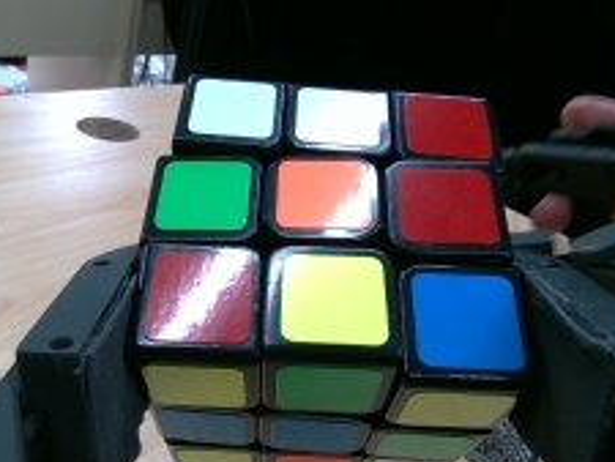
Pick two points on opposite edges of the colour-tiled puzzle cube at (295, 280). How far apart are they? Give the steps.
Actual span: about 5.8 cm
Edge pixels: (140, 269), (519, 298)
Apparent span = sqrt((519 - 140)^2 + (298 - 269)^2) = 380 px
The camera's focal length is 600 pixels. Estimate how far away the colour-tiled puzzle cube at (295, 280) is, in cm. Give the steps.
Distance from the camera = focal length * actual span / apparent span = 600 * 5.8 / 380 = 9.2 cm
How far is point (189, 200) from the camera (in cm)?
9.8
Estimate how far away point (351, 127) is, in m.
0.107
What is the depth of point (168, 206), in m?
0.097
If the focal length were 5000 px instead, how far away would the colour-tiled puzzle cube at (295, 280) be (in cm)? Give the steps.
Distance from the camera = focal length * actual span / apparent span = 5000 * 5.8 / 380 = 76.3 cm
